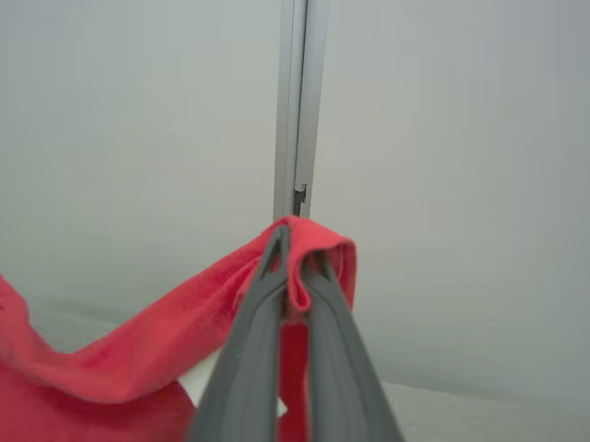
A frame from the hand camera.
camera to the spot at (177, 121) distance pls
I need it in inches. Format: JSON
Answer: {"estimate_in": 20.5}
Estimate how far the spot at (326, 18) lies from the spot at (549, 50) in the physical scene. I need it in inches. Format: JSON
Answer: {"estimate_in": 11.9}
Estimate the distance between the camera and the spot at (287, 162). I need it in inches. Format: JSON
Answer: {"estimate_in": 19.9}
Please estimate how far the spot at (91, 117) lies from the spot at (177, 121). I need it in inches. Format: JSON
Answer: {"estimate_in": 7.0}
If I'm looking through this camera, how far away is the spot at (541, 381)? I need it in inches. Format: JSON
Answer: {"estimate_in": 21.0}
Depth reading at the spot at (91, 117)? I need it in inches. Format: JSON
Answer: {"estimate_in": 21.7}
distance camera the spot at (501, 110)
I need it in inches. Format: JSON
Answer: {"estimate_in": 16.2}
